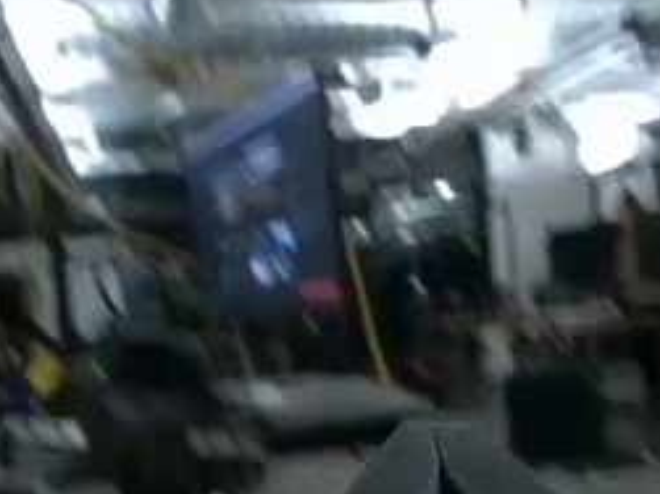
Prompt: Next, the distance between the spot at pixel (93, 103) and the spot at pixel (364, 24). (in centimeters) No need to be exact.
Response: 138 cm

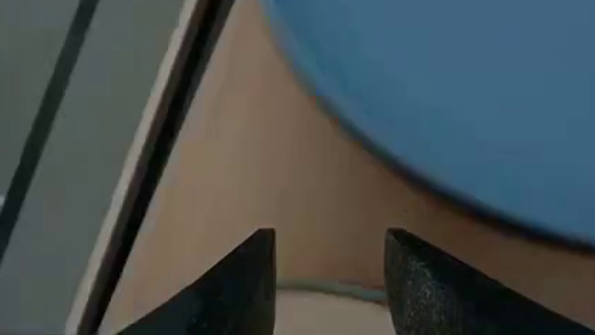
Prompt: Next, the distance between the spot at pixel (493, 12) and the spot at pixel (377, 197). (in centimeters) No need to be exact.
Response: 6 cm

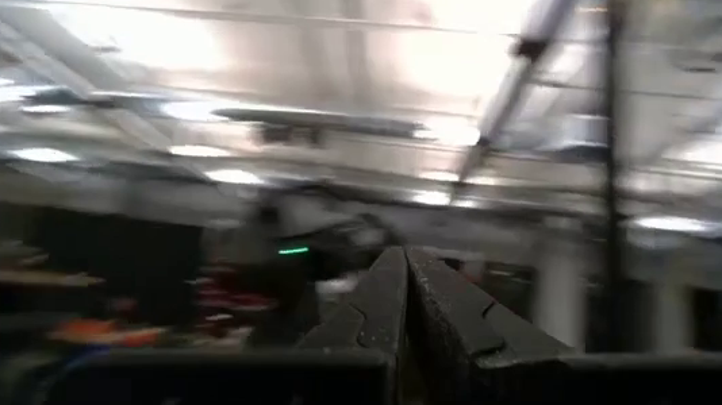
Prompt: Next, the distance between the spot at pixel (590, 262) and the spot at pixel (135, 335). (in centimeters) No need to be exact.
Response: 409 cm

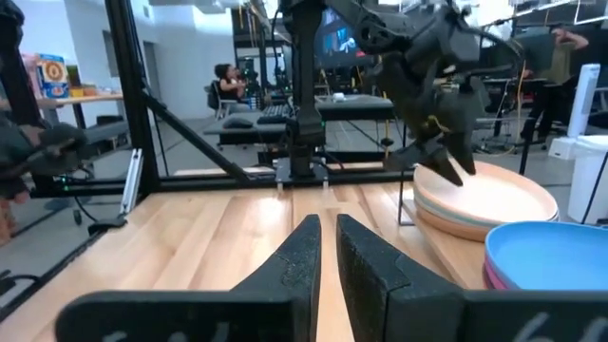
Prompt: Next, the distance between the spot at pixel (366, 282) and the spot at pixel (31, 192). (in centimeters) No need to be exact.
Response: 88 cm

